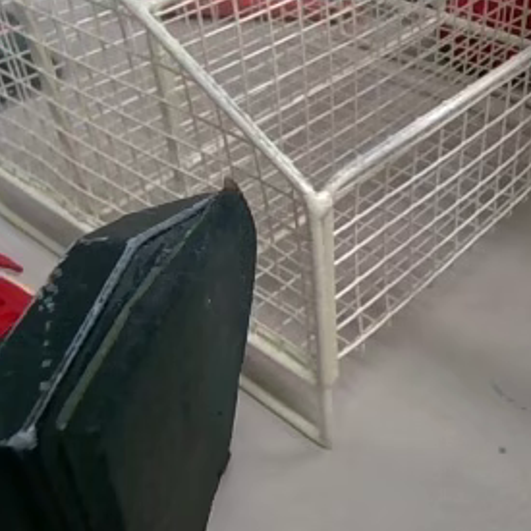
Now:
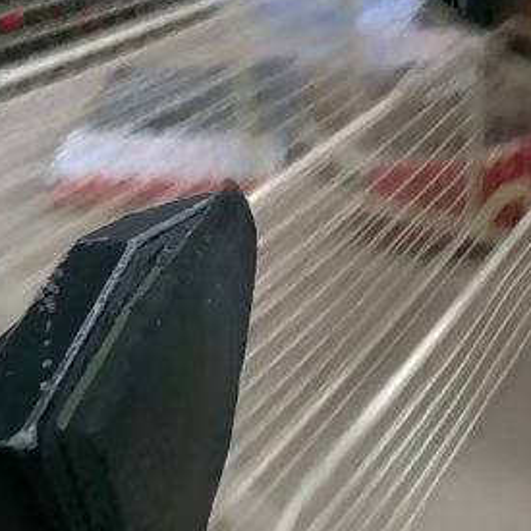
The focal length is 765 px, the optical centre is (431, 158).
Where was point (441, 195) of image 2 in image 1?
[517, 20]
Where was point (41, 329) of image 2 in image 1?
on the gripper
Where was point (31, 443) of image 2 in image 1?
on the gripper
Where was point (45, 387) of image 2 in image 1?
on the gripper
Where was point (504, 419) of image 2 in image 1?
out of view
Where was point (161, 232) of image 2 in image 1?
on the gripper
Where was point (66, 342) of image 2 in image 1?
on the gripper
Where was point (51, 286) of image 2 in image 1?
on the gripper
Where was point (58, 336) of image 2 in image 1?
on the gripper
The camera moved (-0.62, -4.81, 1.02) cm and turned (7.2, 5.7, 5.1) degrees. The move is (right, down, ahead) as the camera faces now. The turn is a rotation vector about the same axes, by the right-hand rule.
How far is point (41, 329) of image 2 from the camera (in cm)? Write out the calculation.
In image 1: it moves with the camera, so can't triangulate
Depth by eye ≈ 6.3 cm
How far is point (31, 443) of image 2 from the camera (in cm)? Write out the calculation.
In image 1: it moves with the camera, so can't triangulate
Depth by eye ≈ 5.5 cm
